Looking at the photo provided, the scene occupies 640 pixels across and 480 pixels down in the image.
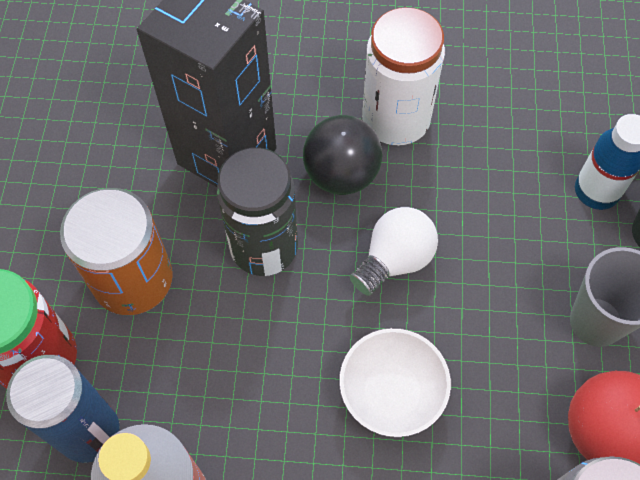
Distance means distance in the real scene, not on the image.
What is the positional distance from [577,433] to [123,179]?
47.3cm

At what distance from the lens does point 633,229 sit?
0.795 meters

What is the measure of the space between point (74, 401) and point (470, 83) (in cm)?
50.7

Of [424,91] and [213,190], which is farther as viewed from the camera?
[213,190]

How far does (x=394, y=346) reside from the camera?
0.736 m

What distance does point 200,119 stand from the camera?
71.6 cm

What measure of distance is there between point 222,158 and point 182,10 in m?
0.146

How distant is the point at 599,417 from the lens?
657 millimetres

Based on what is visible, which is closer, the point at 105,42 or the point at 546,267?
the point at 546,267

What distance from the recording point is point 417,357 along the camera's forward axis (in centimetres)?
73.4

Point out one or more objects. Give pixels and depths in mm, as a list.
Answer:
- cup (612,295): 755 mm
- can (117,250): 672 mm

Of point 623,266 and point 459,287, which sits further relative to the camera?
point 459,287

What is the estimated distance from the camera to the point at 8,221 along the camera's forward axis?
0.807 m

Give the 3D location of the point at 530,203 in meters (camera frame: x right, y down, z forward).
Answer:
(0.201, -0.035, 0.814)

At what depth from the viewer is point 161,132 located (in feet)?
2.785

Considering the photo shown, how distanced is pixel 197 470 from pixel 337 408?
147mm

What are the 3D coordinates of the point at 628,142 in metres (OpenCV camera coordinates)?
(0.260, -0.082, 0.718)

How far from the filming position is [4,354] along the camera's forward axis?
64.0cm
